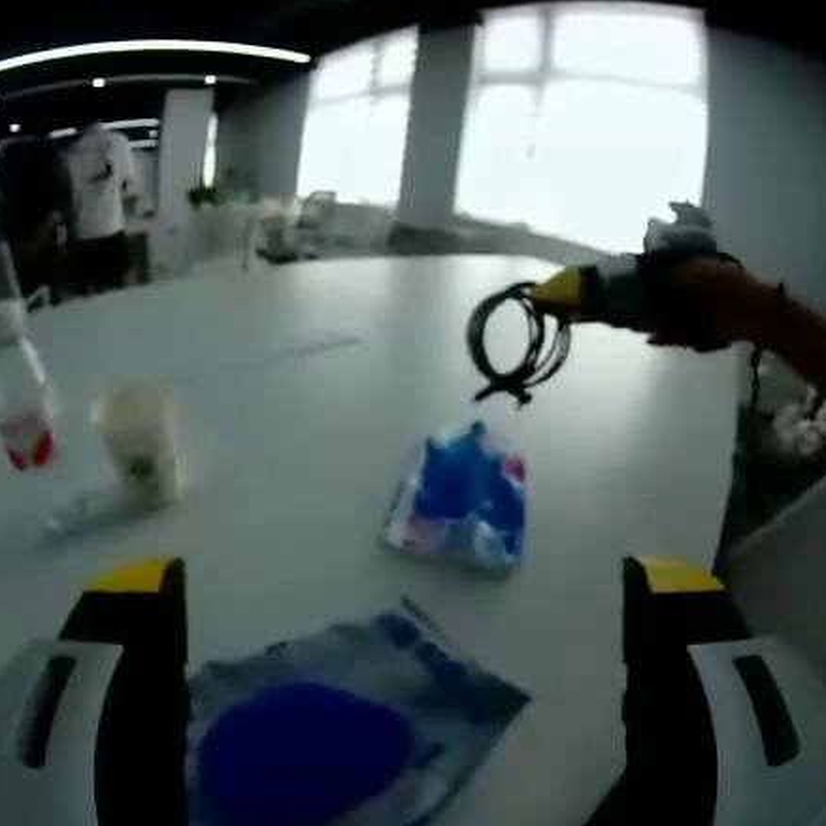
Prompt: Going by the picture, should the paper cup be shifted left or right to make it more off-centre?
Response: Left

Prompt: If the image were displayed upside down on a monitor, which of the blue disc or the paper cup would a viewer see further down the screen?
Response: The paper cup

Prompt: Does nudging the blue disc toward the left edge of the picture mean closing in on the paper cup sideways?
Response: Yes

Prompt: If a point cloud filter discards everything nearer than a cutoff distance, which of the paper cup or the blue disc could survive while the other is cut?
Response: The paper cup

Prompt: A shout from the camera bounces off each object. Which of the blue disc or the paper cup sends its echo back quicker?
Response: The blue disc

